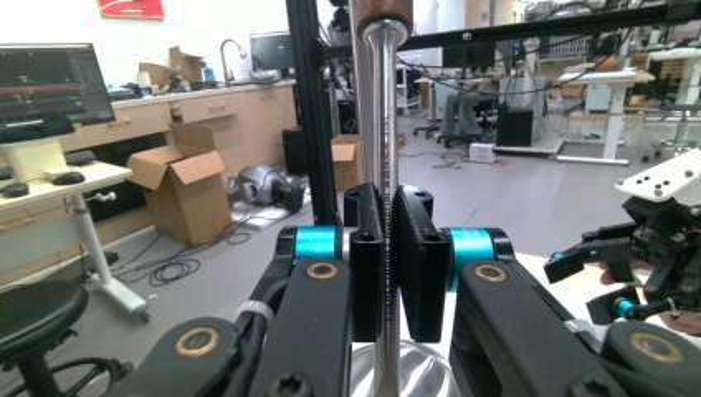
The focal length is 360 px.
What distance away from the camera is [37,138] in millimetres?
1255

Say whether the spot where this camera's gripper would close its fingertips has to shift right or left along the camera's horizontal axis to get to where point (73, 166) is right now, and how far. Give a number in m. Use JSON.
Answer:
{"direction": "left", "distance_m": 1.082}

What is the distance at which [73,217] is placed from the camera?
1577 mm

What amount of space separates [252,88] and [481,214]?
2071 millimetres

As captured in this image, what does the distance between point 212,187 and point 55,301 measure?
48.51 inches

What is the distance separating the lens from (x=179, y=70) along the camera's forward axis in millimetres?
2840

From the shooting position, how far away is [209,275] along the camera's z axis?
1.793m

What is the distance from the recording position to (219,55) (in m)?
3.179

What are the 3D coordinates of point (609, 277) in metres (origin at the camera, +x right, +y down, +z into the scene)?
(0.272, 0.083, 0.371)

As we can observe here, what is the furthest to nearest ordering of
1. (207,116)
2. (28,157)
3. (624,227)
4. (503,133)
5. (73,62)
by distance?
(503,133) > (207,116) > (73,62) > (28,157) > (624,227)

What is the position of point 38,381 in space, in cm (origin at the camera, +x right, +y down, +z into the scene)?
(-80.8, 48.0, 92.9)

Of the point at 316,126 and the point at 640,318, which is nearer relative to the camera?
the point at 640,318

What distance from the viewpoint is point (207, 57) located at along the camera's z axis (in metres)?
3.098

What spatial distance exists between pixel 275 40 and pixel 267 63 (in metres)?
0.223

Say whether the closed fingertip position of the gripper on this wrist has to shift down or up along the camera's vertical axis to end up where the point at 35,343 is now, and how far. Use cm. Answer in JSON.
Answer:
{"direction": "down", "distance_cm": 32.5}

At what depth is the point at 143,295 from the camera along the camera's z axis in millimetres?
1663

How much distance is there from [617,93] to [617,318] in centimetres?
364.1

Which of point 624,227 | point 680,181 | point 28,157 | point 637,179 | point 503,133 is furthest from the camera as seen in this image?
point 503,133

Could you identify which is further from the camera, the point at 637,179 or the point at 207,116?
the point at 207,116

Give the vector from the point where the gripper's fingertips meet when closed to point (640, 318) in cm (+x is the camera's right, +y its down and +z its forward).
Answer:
(24.2, 9.8, 19.6)

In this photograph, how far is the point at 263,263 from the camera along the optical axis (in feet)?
6.085

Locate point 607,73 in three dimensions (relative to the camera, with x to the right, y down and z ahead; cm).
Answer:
(240.4, -115.0, 330.0)

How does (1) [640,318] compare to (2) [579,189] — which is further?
(2) [579,189]

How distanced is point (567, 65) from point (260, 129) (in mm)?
3590

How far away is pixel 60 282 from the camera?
98.7 cm

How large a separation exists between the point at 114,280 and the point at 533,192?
8.556 feet

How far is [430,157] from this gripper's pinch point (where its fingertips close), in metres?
3.662
